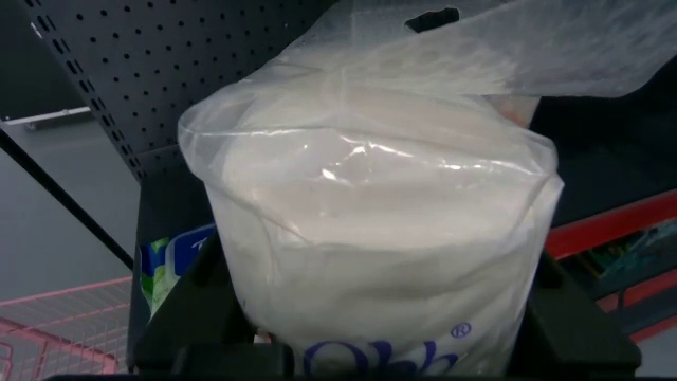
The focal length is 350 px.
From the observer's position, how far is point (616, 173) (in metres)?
0.484

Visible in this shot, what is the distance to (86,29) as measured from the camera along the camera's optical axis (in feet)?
1.316

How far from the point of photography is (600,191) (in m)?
0.462

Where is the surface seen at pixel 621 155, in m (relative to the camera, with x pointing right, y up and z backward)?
(0.425, 0.063, -0.510)

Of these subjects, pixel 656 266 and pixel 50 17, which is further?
pixel 656 266

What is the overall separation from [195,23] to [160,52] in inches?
2.31

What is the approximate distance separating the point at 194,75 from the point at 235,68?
56mm

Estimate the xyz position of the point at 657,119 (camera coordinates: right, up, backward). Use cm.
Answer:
(52.8, 12.8, -56.3)

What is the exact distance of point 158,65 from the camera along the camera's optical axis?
450 mm

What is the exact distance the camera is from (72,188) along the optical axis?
1.940 meters

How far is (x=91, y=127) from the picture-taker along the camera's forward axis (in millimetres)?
2262

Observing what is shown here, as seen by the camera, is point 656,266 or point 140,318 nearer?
point 140,318

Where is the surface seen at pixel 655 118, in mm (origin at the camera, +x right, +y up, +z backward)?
(527, 131, -565)

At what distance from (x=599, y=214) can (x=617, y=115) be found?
0.836ft

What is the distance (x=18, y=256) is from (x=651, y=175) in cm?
232.3

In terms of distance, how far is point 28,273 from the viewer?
1606 millimetres

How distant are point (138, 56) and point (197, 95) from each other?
8.4 centimetres

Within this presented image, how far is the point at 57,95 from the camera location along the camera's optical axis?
6.836 feet

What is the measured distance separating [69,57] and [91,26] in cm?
5.0

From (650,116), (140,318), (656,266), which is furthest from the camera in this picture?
(656,266)

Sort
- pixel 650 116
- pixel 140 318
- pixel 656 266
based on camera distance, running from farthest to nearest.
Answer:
pixel 656 266 > pixel 650 116 > pixel 140 318

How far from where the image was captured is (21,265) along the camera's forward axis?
5.371ft
